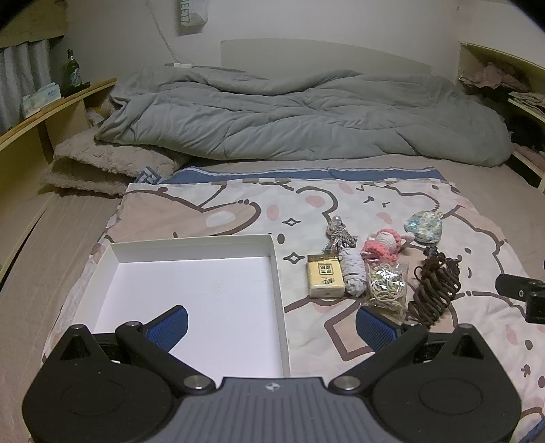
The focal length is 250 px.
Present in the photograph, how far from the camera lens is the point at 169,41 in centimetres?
84.2

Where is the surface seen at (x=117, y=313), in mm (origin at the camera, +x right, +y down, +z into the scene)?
(-261, 109, 363)

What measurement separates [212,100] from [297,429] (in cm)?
94.7

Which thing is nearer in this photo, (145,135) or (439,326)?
(439,326)

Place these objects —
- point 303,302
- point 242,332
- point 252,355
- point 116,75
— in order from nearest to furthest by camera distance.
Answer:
point 252,355 → point 242,332 → point 303,302 → point 116,75

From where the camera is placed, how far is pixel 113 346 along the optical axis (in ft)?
0.262

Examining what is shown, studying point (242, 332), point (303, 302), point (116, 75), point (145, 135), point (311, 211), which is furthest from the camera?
point (116, 75)

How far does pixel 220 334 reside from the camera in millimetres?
348

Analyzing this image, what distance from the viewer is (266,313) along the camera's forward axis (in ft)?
1.230

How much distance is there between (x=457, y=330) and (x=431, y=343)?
0.042 ft

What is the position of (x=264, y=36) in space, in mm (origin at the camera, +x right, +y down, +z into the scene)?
(-36, -1004, 893)

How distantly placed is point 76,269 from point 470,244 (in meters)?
0.901

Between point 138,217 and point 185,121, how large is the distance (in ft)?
1.101

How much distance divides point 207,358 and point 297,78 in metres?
1.097

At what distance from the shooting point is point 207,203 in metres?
0.582

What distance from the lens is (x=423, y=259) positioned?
0.447m

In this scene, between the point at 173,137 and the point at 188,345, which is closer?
the point at 188,345

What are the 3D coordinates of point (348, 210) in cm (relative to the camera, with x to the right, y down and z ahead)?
(17.6, -8.8, 55.9)

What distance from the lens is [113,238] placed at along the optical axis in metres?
0.467

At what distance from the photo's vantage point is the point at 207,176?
2.120 ft

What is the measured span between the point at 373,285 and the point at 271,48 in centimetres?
116.5

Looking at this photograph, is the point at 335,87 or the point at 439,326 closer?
the point at 439,326

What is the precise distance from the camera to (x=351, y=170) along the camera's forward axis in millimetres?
711
